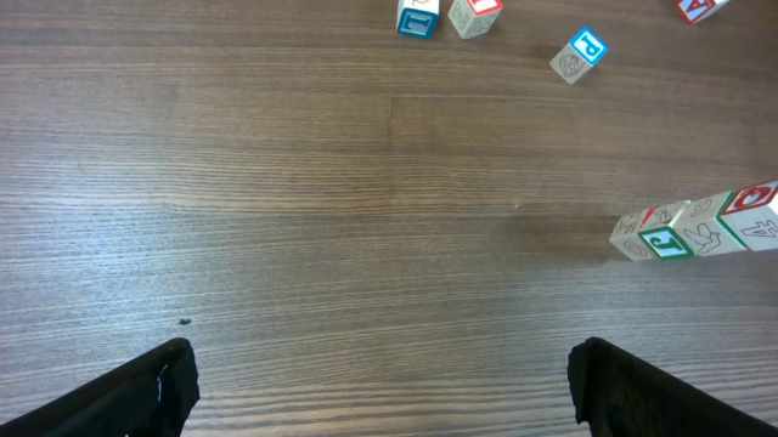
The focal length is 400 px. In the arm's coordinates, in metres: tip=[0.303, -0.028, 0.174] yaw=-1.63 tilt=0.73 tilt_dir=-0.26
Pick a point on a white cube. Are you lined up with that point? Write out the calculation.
White cube: pixel (471, 26)
Where the gripper would land if lowered vertically: (339, 335)
Gap right in the image ~ 0.102 m
Gap up in the image ~ 0.257 m
Image right, in the arm's axes = (cos(yaw), sin(yaw)) = (cos(-1.63), sin(-1.63)) = (-0.059, -0.998)
Image up, in the arm's axes = (-sin(yaw), cos(yaw)) = (0.998, -0.059)
Move = gap right * image right + gap up * image up = 0.102 * (-0.059, -0.998) + 0.257 * (0.998, -0.059) = (0.250, -0.117) m
Goal = tip + move = (0.303, -0.028) + (0.250, -0.117) = (0.553, -0.145) m
Distance to move = sqrt(0.250**2 + (-0.117)**2) = 0.276 m
Lined up (within 0.02 m)? 0.276 >= 0.02, so no
